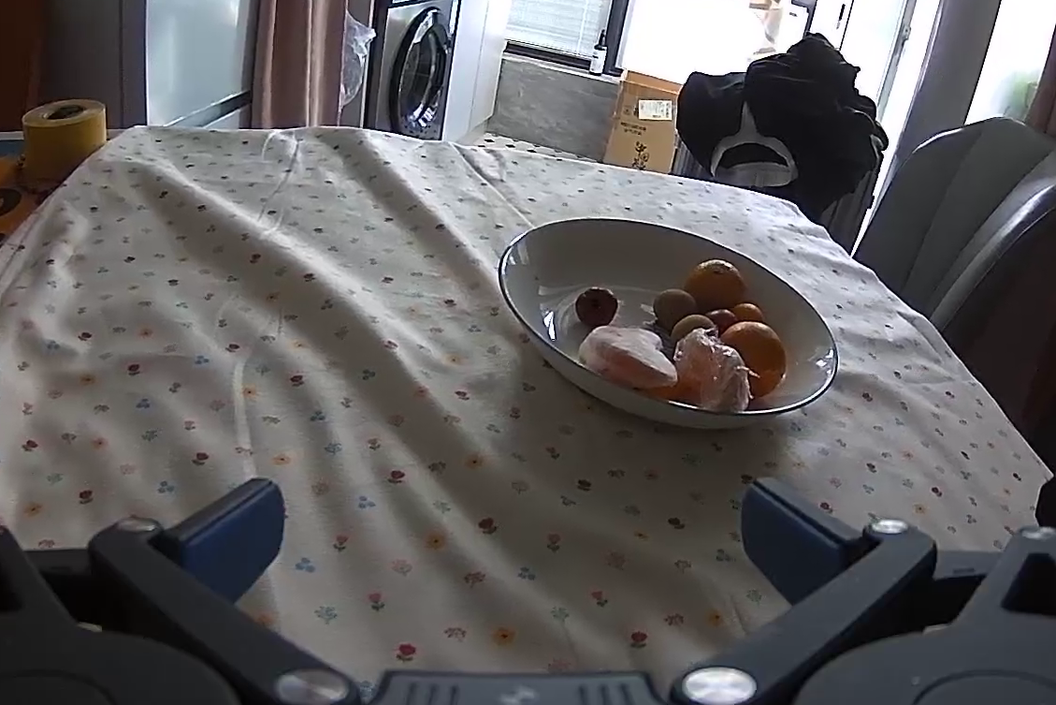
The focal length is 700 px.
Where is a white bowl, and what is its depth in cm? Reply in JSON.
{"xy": [553, 262], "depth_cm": 44.5}
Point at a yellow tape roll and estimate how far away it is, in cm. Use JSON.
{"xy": [65, 131], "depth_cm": 48.3}
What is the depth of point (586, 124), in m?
2.868
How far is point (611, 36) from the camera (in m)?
2.788
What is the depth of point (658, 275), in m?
0.470
